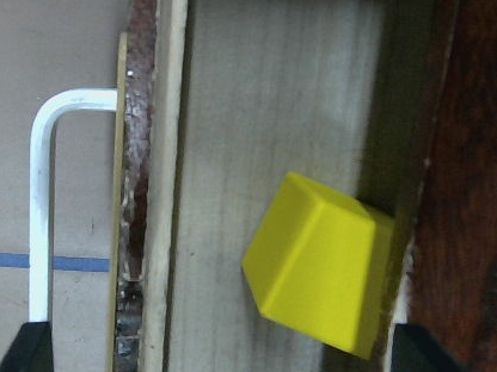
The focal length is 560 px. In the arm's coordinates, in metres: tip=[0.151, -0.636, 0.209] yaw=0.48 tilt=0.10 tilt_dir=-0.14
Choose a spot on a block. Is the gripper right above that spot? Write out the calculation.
Block: at (313, 265)
Spot straight below the gripper: (186, 193)
Error right in the picture ≈ 0.041 m
Error up in the picture ≈ -0.011 m
Picture right, in the arm's axes = (cos(yaw), sin(yaw)) = (cos(0.48), sin(0.48)) = (0.887, 0.462)
Picture up, in the arm's axes = (-sin(yaw), cos(yaw)) = (-0.462, 0.887)
Move = error right · picture right + error up · picture up = 0.041 · (0.887, 0.462) + (-0.011) · (-0.462, 0.887) = (0.041, 0.009) m
New position = tip + move = (0.151, -0.636) + (0.041, 0.009) = (0.192, -0.627) m
Distance to move = √(0.041² + 0.009²) = 0.042 m
Lined up (within 0.02 m)? 0.042 ≥ 0.02, so no
